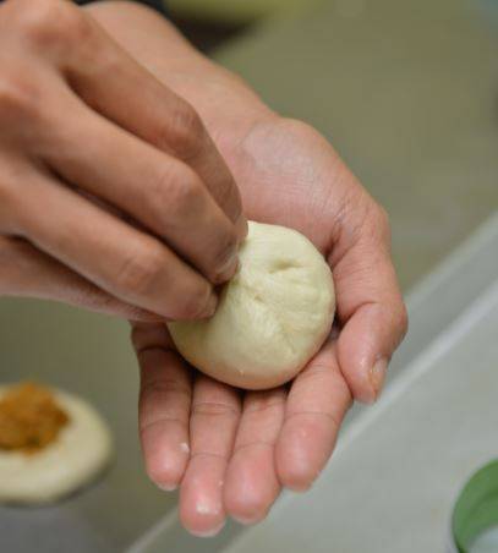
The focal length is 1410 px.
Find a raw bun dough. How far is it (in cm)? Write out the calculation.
Location: (264, 313)
Edge pixels: (215, 378), (313, 246)
Apparent size = √((313 - 215)² + (378 - 246)²) = 164 px
Real size ≈ 5.7 cm
Distance = focal length × real size / apparent size = 1410 × 5.7 / 164 = 49.0 cm
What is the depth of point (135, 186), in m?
0.406
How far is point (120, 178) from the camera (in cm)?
40.4
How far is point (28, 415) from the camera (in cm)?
64.4
